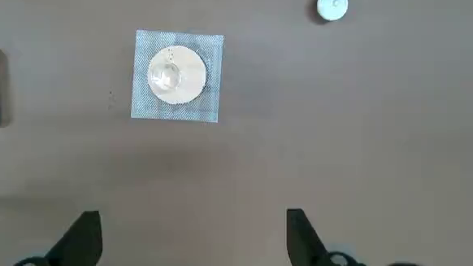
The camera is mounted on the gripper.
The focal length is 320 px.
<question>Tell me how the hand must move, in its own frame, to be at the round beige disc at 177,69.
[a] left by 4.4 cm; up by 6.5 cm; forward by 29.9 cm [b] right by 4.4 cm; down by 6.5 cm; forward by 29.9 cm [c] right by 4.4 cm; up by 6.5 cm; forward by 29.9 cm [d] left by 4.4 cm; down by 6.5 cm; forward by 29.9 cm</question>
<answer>[a]</answer>
